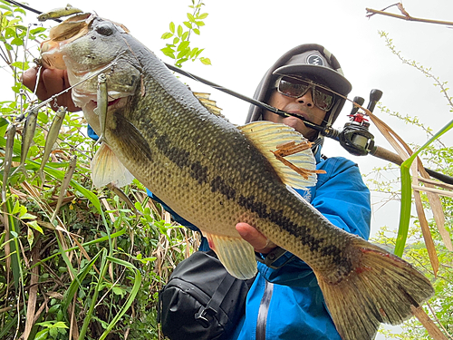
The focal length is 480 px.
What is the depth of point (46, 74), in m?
0.706
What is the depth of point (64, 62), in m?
0.664
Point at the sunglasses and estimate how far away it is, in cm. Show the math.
Pixel: (303, 88)
Opposite edges: (277, 81), (333, 102)
Size in the image = √((333 - 277)² + (102 - 81)²) = 60 px
Physical size ≈ 13.5 cm
Depth = focal length × physical size / size in the image = 480 × 13.5 / 60 = 108.0 cm
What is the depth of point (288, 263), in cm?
75.1
